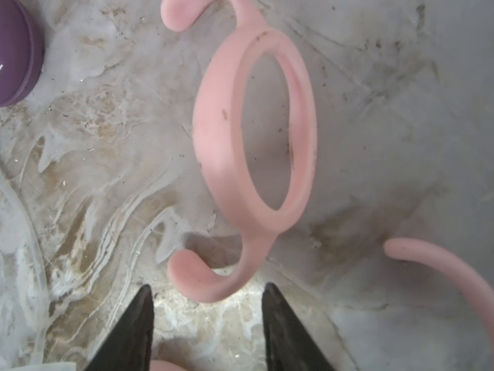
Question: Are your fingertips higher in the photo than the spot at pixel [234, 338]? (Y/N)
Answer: Y

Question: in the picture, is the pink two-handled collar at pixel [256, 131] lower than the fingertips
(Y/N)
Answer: N

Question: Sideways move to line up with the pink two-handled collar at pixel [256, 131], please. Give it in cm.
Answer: 2.3 centimetres to the right

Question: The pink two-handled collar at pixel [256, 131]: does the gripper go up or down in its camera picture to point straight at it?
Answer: up

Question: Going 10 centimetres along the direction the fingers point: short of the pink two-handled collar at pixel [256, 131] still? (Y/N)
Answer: N

